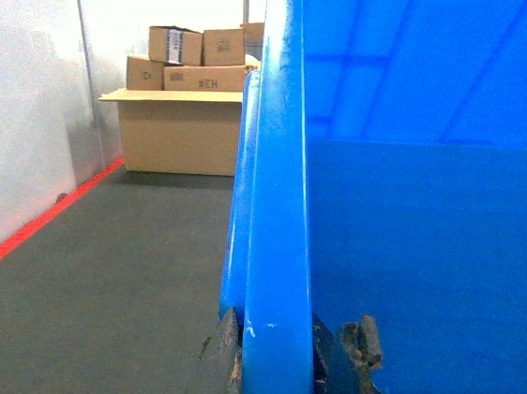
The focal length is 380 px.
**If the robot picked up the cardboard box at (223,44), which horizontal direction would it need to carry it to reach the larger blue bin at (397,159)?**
right

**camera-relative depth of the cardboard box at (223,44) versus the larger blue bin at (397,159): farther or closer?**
farther

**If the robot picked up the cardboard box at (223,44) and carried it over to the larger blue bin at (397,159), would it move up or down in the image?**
down

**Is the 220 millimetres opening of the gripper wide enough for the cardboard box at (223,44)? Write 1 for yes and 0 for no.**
1

